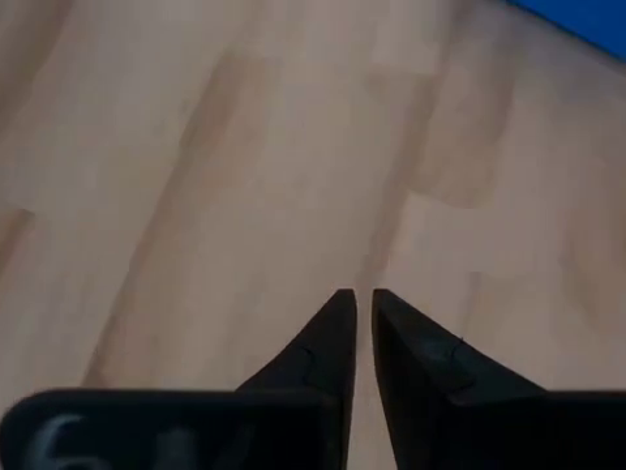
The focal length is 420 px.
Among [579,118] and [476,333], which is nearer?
[476,333]

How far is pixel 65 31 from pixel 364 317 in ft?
0.875

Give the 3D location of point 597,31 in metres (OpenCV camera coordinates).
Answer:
(0.173, -0.123, 0.248)

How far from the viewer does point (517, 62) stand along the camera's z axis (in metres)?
0.266

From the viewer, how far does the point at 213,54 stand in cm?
27.5

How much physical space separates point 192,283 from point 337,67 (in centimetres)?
16.1

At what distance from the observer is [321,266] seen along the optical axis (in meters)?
0.240

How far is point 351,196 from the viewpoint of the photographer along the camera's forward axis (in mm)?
249

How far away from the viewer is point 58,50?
28.0 cm

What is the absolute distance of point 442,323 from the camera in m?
0.230

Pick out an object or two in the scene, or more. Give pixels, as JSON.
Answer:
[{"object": "blue basket", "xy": [620, 18]}]

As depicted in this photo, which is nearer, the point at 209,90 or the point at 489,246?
the point at 489,246

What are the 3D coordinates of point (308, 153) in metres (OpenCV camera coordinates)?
(-0.002, -0.049, 0.257)

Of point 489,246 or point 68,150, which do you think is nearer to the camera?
point 489,246

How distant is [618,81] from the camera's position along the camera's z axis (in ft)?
0.850

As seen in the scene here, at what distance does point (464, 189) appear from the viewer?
247 mm

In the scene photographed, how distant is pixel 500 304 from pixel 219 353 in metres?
0.158

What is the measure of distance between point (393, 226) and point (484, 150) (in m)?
0.074
